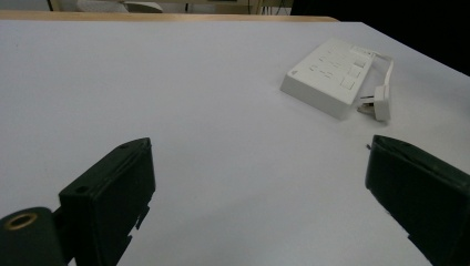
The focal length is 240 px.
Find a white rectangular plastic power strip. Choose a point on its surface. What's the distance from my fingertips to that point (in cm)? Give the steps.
Where the fingertips would meet: pixel (255, 149), depth ≈ 11.4 cm
White rectangular plastic power strip: pixel (324, 81), depth ≈ 30.5 cm
Forward = object depth - fingertip depth = 30.5 - 11.4 = 19.1 cm
Right of the fingertips ≈ 10.3 cm
Down from the fingertips ≈ -7.3 cm
Straight-line distance = √(forward² + right² + down²) = √(19.1² + 10.3² + (-7.3)²) = 22.9 cm
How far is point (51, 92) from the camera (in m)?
0.232
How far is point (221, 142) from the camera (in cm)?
22.7
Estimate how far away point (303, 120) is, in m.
0.277
